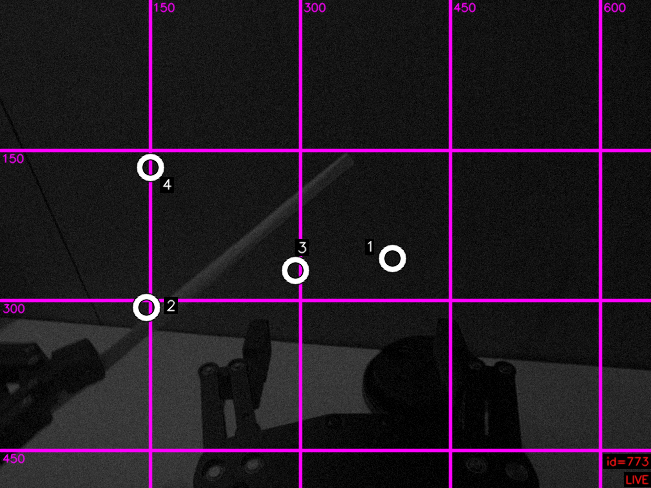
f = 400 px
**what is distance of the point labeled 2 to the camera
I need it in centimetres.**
60.8 cm

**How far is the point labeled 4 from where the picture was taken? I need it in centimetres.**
49.3 cm

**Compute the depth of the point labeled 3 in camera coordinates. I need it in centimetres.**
48.2 cm

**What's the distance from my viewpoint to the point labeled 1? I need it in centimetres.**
43.2 cm

